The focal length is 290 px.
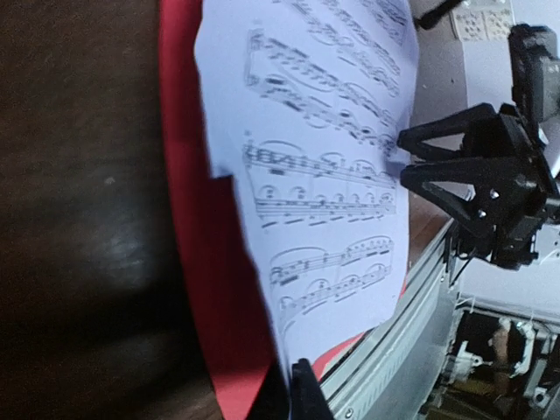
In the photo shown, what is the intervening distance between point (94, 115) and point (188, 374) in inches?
3.65

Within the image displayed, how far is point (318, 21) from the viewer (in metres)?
0.12

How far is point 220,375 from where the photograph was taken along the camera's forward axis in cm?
10.6

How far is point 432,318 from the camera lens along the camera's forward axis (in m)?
0.41

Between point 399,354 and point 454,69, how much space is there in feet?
1.47

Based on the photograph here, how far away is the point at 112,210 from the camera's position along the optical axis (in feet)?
0.23

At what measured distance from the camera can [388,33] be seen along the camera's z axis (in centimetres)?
18.3

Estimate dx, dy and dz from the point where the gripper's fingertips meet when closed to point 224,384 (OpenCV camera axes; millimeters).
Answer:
(-27, 16, 15)

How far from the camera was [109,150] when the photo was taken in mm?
68

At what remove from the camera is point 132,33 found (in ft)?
0.21

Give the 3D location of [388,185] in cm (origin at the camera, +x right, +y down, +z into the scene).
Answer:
(7.1, -2.3, 19.9)

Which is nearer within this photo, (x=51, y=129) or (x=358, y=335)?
(x=51, y=129)

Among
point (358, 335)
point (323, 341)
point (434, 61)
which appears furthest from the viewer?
point (434, 61)

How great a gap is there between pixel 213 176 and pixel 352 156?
91mm

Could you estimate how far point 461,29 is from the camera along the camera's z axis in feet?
1.29

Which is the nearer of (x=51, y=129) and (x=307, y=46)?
(x=51, y=129)

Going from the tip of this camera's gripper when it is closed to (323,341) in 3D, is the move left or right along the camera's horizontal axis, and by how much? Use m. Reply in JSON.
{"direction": "right", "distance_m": 0.019}

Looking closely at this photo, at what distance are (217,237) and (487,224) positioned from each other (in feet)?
0.61

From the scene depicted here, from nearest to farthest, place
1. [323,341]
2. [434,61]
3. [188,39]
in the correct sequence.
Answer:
[188,39] → [323,341] → [434,61]

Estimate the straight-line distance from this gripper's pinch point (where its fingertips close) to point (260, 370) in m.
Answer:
0.04

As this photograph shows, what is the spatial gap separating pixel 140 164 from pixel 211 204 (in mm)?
28

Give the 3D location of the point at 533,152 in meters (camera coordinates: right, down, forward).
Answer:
(0.159, -0.043, 0.141)

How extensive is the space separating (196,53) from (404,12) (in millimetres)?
225

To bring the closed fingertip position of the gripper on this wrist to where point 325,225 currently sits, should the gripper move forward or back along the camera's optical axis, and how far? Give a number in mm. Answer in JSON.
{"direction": "forward", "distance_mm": 53}

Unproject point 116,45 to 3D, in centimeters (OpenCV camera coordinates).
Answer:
(-4.8, -4.8, 6.3)

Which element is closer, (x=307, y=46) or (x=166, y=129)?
(x=166, y=129)

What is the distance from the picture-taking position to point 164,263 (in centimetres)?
8.6
